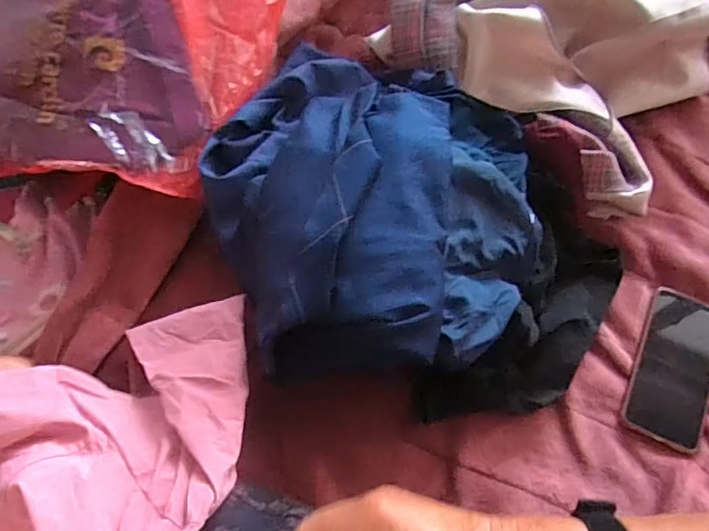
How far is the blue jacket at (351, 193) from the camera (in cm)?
56.5
